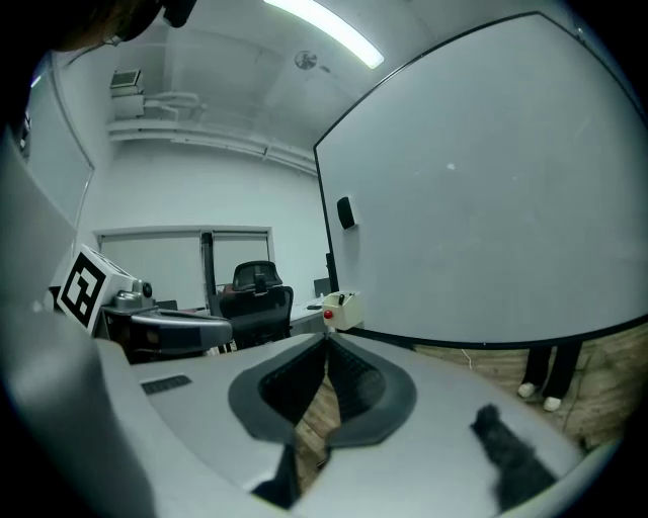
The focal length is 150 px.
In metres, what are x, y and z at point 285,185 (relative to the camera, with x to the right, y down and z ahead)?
(-0.653, -1.119, 2.178)

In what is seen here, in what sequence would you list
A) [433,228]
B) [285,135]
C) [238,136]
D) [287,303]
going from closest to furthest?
[433,228], [287,303], [238,136], [285,135]

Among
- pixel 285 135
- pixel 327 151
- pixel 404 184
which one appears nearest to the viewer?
pixel 404 184

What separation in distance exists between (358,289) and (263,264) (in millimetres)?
727

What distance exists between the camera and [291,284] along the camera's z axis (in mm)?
2025

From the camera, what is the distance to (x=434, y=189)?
315 millimetres

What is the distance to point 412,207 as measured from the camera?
14.44 inches

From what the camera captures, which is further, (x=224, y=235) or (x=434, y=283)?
(x=224, y=235)

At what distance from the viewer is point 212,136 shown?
1256 mm

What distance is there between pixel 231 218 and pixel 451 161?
2032 millimetres

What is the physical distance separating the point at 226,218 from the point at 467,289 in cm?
211.2

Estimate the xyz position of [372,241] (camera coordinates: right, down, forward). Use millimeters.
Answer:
(143, -54, 478)

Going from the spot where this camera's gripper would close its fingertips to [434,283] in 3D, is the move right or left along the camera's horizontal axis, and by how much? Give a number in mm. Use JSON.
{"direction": "right", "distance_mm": 275}

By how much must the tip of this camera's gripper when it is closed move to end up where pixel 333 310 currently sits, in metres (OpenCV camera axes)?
(0.027, 0.119, 0.385)

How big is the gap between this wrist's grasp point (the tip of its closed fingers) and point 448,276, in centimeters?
35.8

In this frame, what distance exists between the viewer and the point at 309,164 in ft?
7.28

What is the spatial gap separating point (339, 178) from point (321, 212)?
6.726 feet

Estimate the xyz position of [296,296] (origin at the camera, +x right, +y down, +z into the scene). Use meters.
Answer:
(-0.429, 0.533, 2.039)

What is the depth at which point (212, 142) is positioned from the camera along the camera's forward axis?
51.00 inches

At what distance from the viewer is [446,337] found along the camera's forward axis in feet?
1.00

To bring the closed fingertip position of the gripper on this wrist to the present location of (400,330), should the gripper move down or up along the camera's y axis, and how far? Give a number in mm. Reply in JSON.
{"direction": "down", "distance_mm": 164}

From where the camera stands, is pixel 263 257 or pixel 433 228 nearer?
pixel 433 228

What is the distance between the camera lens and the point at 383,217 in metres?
0.44

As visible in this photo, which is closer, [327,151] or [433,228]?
[433,228]

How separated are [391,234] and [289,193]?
2156mm

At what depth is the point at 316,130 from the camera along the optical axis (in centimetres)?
217.6

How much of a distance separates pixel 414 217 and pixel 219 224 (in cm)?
194.0
